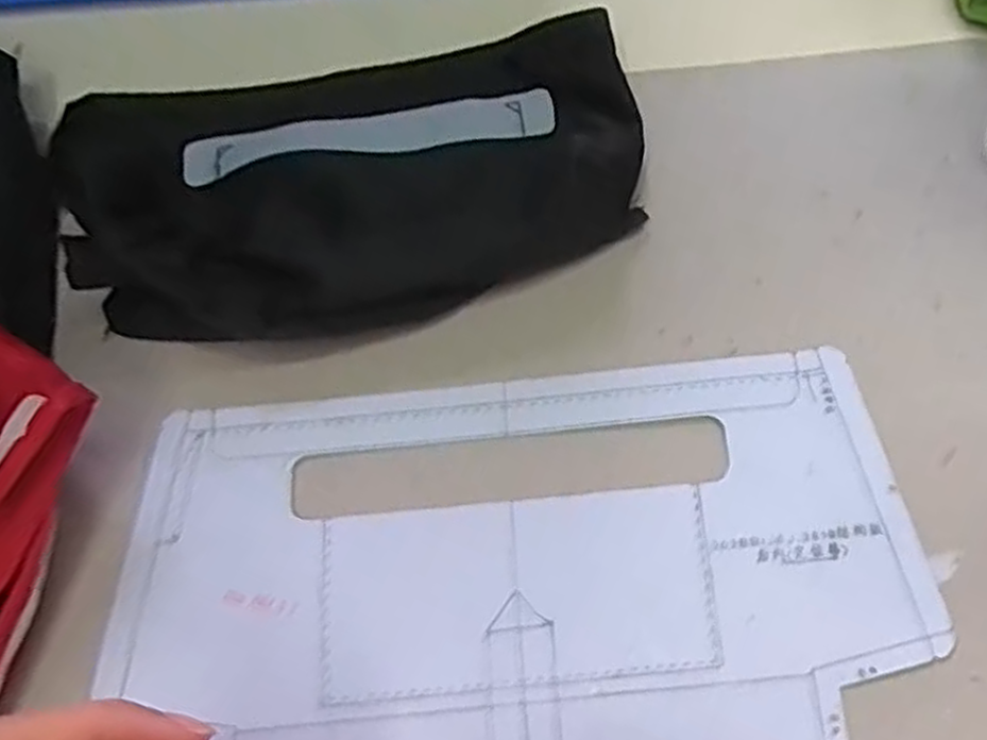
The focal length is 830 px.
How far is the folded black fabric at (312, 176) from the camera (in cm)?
33.7
